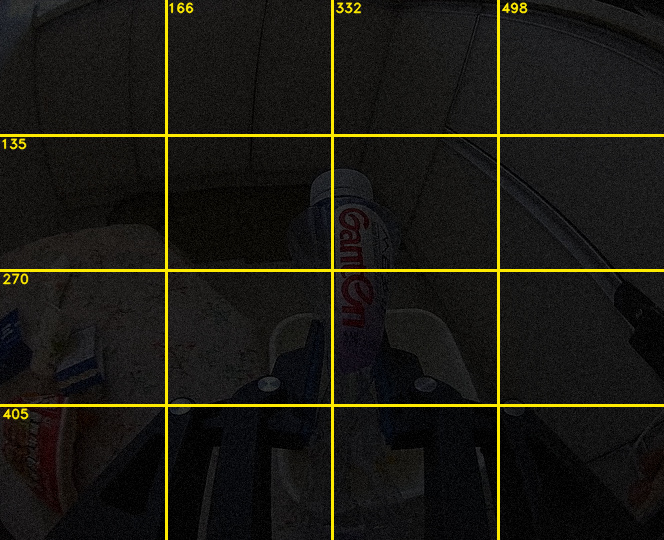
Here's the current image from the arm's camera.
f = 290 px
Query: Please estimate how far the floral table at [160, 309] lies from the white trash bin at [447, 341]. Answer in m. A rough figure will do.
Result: around 0.36 m
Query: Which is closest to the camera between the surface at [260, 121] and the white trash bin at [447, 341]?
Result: the white trash bin at [447, 341]
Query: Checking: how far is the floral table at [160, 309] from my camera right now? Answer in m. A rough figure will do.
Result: around 0.32 m
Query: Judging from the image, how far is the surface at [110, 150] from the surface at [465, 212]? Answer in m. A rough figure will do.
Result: around 1.06 m
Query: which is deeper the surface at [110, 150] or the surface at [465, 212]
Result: the surface at [110, 150]
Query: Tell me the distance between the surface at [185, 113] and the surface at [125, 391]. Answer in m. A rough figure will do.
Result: around 0.80 m
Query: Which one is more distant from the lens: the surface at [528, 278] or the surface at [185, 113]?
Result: the surface at [185, 113]
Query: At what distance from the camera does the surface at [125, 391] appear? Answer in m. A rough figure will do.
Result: around 0.23 m
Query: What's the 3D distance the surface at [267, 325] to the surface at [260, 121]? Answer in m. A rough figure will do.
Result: around 0.62 m
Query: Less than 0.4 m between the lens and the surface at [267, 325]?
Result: nope
